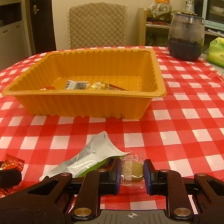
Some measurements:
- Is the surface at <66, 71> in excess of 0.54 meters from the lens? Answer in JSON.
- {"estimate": false}
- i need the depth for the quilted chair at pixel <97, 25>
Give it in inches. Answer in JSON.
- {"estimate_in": 43}
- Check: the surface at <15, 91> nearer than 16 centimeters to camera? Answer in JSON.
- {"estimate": false}
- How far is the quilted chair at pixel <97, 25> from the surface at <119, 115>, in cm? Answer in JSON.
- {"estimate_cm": 104}
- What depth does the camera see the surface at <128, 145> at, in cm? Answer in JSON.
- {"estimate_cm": 23}
